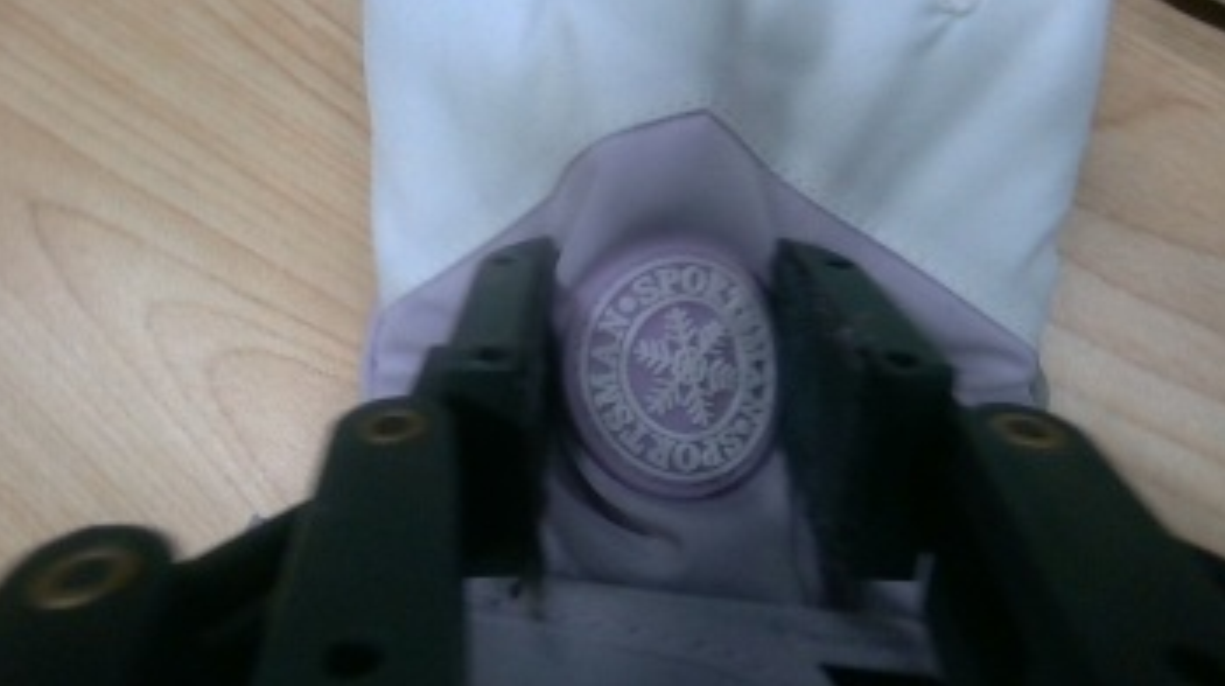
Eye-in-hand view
- Does the round lilac badge at (673,383) fit in 6 cm of space side to side?
- yes
